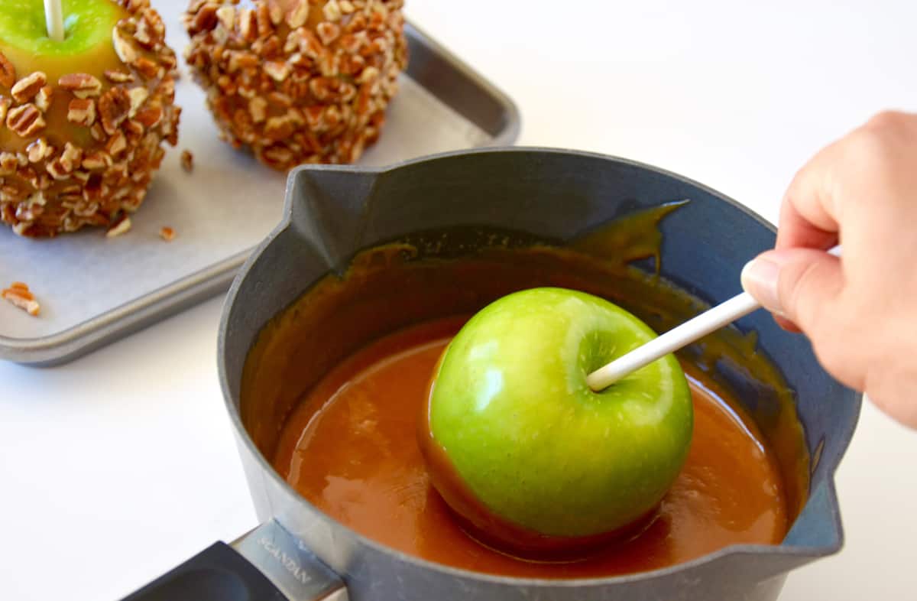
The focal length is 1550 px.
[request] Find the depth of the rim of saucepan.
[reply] about 39.1 cm
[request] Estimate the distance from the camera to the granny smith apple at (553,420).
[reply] about 45.9 cm
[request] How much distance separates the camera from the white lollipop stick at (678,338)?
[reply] about 45.4 cm
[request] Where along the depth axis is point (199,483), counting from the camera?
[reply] about 54.7 cm
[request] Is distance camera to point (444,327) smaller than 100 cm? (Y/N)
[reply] Y
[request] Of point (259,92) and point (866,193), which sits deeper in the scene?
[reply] point (259,92)
